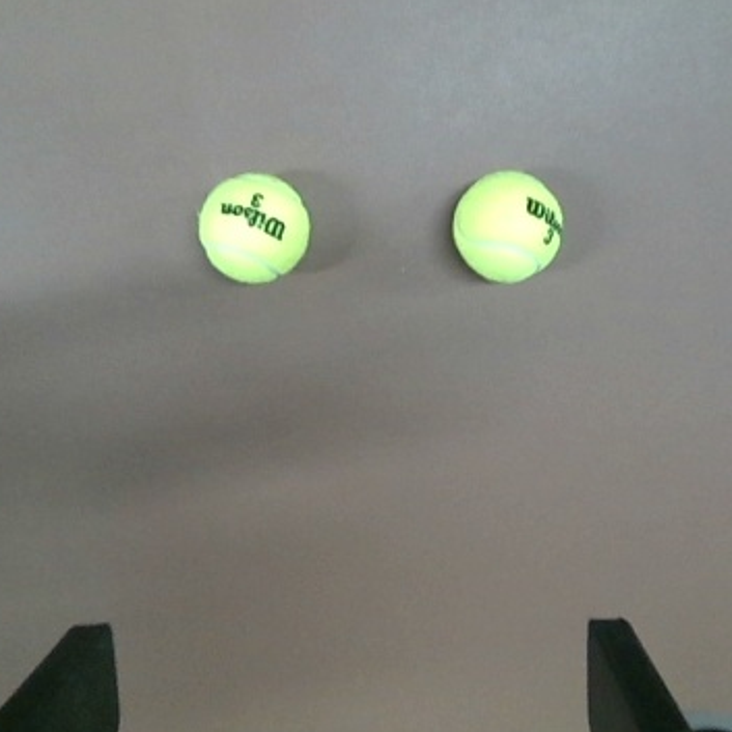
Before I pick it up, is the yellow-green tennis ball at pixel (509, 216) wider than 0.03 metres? yep
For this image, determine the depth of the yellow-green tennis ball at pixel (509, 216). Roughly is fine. 19 inches
